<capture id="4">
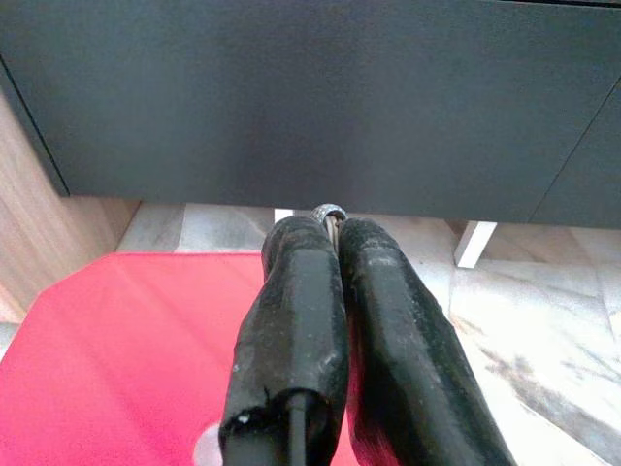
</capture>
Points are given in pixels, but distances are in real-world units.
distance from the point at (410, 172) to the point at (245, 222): 48.2 centimetres.
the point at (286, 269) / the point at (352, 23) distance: 45.2 centimetres.
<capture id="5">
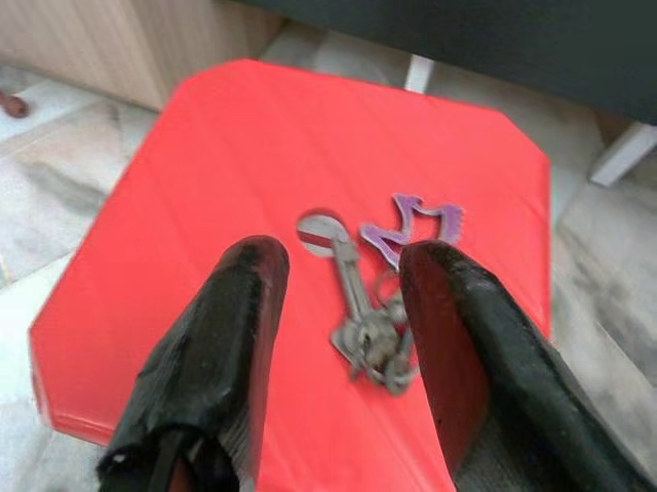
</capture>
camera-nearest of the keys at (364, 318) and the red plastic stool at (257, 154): The keys.
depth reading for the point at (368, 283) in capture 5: 21.3 centimetres.
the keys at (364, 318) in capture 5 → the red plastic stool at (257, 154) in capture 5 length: 11.8 centimetres.
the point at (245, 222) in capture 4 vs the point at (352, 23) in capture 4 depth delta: 51.3 centimetres.
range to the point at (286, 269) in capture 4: 6.4 centimetres.
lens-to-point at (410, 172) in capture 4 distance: 59.3 centimetres.
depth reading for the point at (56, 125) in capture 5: 86.4 centimetres.
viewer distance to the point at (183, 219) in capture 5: 22.4 centimetres.
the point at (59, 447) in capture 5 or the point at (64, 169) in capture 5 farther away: The point at (64, 169) in capture 5.
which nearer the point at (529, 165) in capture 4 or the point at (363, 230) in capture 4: The point at (363, 230) in capture 4.
